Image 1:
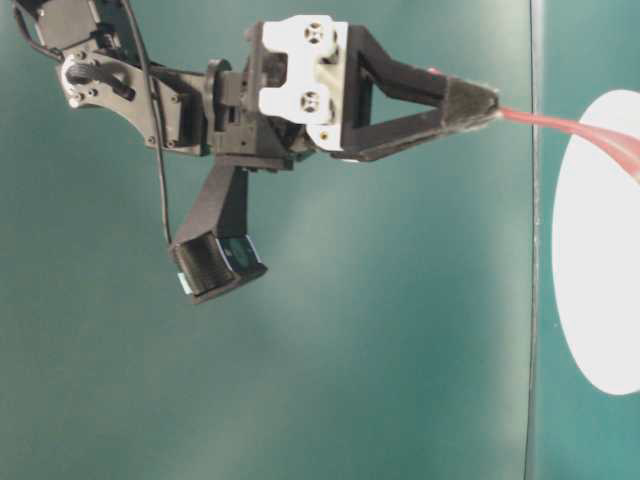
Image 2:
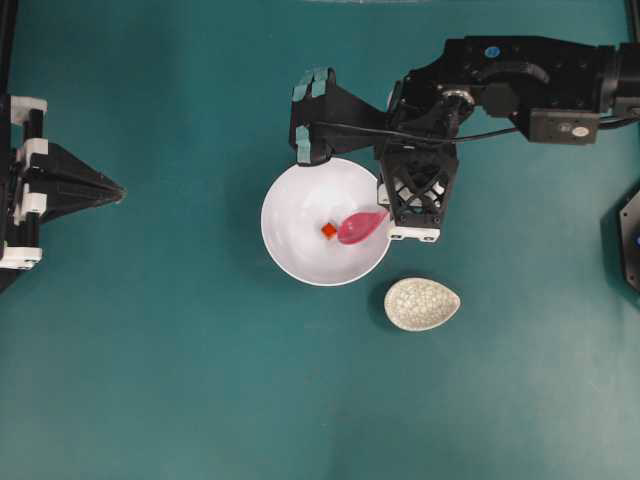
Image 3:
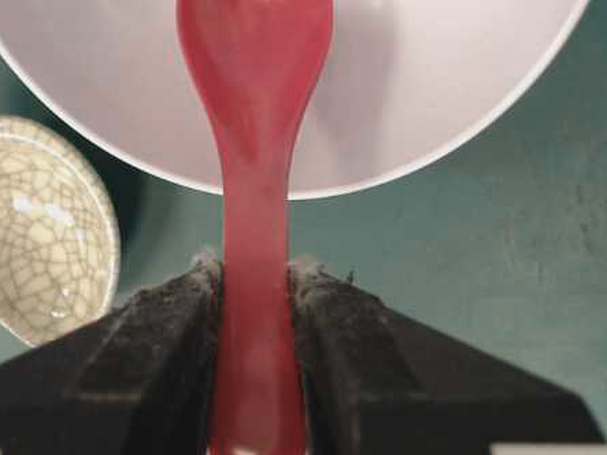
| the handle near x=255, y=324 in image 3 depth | 15.6 cm |
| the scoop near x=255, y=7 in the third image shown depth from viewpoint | 17.1 cm |
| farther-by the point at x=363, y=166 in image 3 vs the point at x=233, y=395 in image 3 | 6.9 cm |
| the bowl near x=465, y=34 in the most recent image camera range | 22.5 cm |
